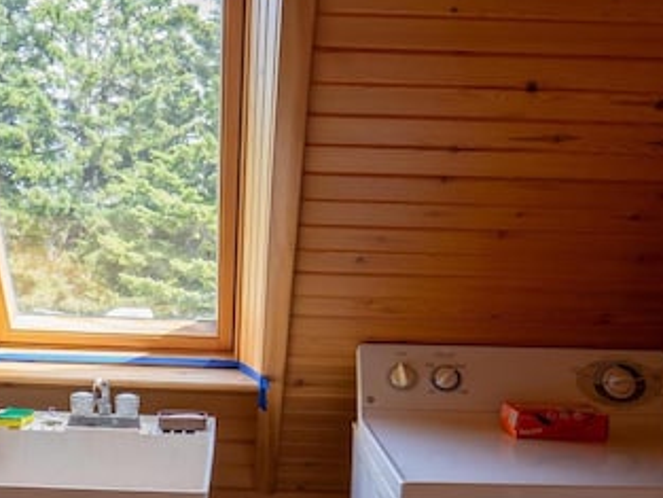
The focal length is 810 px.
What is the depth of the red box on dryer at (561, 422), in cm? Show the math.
Opposite edges: (499, 420), (609, 425)
Physical size: about 24.6 cm
Size in pixels = sqrt((609 - 499)^2 + (425 - 420)^2) = 110 px
Depth = focal length * physical size / size in pixels = 810 * 24.6 / 110 = 181.1 cm
